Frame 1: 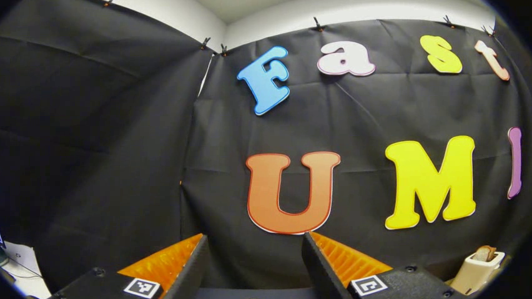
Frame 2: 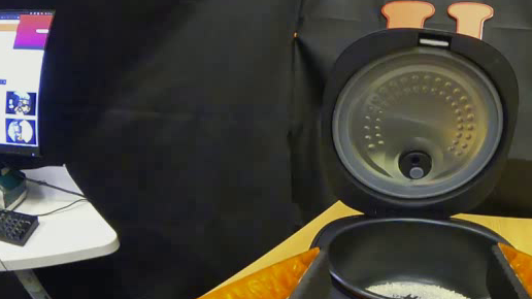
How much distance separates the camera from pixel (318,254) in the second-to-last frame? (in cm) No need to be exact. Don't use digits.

eleven centimetres

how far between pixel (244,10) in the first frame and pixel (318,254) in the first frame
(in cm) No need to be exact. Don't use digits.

two hundred centimetres

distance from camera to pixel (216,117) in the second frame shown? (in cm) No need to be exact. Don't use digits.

ninety-eight centimetres

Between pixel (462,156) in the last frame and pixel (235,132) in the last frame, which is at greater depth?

pixel (235,132) in the last frame

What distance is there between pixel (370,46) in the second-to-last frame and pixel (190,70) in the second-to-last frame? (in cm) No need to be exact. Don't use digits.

eighty-six centimetres

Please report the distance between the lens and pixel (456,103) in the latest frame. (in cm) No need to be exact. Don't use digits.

thirty-one centimetres

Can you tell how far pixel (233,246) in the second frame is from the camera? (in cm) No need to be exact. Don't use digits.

one hundred eight centimetres

